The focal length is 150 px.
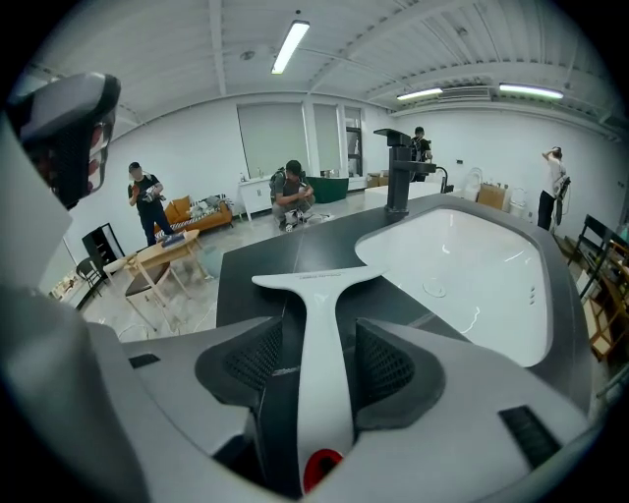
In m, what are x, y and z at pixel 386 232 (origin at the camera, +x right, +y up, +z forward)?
(0.135, 0.029, 0.272)

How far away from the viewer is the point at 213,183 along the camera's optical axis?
2.731 metres

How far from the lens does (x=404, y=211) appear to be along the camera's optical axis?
1.089 ft

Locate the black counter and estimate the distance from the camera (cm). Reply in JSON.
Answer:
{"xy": [264, 256], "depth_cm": 22.6}

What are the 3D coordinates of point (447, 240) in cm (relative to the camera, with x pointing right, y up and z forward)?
(27.3, 1.4, 25.2)

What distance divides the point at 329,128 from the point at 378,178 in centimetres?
193.8

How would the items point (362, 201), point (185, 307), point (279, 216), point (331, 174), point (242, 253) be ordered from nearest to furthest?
point (242, 253)
point (185, 307)
point (279, 216)
point (362, 201)
point (331, 174)

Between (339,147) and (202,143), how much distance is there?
3430 mm

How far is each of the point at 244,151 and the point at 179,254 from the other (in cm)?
275.6

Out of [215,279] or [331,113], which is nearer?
[215,279]

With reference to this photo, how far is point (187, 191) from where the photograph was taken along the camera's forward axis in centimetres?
251.5

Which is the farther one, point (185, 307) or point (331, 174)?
point (331, 174)

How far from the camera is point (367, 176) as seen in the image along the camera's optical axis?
166.19 inches

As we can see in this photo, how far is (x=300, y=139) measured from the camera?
10.664ft

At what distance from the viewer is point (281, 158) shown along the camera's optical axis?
325.4 centimetres

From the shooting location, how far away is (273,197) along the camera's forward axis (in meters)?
2.188

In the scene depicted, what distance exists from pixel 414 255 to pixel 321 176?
411.4 centimetres

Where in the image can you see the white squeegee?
[315,323]

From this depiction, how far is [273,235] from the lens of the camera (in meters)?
2.211
